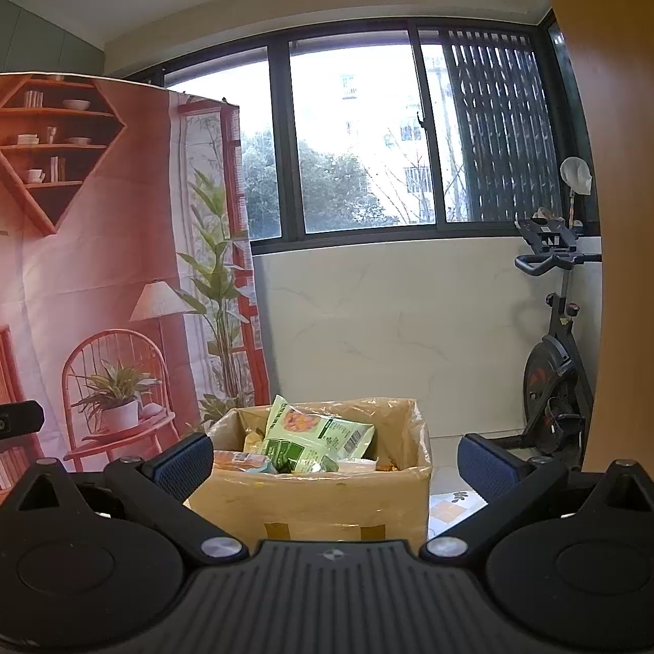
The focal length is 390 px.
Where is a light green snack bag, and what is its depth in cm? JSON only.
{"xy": [300, 442], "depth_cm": 49.0}
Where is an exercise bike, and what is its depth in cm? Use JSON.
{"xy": [549, 415], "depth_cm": 100.7}
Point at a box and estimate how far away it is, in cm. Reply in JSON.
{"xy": [323, 505], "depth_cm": 38.9}
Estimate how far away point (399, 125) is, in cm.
171.7
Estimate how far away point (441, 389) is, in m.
1.814
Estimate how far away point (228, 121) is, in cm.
142.0
